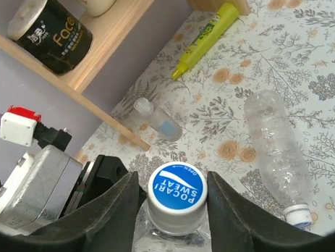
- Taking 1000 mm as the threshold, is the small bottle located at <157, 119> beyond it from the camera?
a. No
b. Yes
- a
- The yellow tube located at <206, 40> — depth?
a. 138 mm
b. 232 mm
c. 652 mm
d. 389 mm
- c
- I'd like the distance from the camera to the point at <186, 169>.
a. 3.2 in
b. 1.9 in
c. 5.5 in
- c
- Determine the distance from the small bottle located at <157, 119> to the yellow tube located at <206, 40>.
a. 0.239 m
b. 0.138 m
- a
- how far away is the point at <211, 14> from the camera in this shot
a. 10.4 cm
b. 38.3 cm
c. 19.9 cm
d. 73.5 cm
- d
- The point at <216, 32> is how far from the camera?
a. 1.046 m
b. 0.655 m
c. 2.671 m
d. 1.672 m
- b
